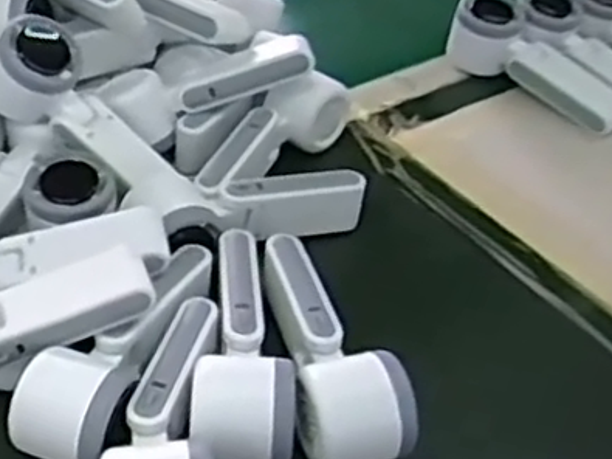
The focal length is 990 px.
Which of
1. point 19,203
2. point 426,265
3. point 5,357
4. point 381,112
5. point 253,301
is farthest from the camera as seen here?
point 381,112

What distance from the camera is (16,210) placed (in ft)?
2.125

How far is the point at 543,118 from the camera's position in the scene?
32.48 inches

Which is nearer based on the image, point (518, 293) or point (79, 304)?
point (79, 304)

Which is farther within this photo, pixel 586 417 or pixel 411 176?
pixel 411 176

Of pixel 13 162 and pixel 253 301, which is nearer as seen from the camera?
pixel 253 301

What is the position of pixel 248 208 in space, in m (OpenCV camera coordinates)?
(-0.038, -0.014, 0.658)

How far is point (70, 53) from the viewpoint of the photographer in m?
0.666

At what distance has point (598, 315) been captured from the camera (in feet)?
2.198

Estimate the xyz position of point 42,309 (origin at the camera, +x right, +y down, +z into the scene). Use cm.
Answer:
(-14.3, 4.3, 53.6)

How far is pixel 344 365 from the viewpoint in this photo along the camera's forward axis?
54.2 cm

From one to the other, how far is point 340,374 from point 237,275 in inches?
3.94

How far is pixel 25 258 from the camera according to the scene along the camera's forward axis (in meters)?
0.576

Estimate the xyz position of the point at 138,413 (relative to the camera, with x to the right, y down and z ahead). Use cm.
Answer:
(-8.6, 9.4, 50.9)

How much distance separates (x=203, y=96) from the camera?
2.352ft

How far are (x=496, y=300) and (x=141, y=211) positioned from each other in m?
0.263

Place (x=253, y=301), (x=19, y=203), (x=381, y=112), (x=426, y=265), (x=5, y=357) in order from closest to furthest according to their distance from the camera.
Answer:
(x=5, y=357), (x=253, y=301), (x=19, y=203), (x=426, y=265), (x=381, y=112)

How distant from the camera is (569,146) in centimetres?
79.5

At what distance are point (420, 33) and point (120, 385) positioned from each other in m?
0.678

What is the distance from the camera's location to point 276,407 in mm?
515

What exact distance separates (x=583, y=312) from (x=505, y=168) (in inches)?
5.82

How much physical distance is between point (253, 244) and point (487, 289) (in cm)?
18.2

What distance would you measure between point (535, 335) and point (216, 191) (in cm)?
23.5
